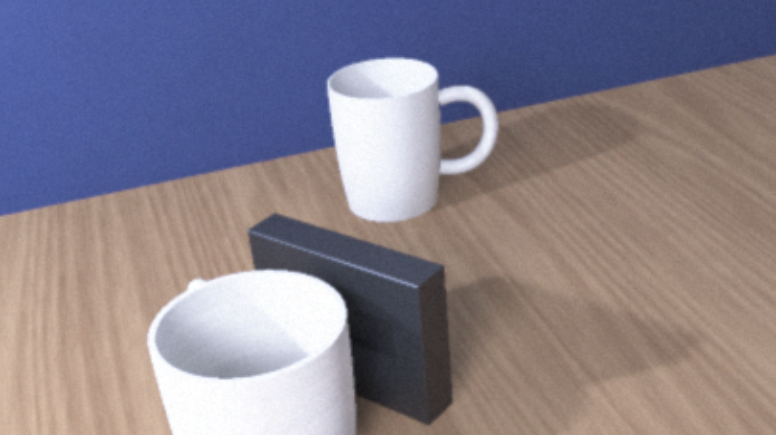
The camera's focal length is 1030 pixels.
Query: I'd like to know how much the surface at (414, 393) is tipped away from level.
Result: Roughly 90 deg.
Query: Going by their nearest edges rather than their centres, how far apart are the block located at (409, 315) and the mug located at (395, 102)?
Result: Roughly 142 mm.
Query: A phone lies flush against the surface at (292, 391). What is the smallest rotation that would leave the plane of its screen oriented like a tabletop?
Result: Roughly 90 deg.
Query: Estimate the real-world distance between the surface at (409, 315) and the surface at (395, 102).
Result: Roughly 216 mm.
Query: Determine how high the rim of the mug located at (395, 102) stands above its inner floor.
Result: Roughly 84 mm.
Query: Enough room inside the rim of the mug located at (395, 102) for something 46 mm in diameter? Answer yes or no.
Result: Yes.
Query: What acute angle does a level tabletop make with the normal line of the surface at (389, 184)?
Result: Roughly 5 deg.
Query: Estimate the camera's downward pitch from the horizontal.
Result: Roughly 28 deg.
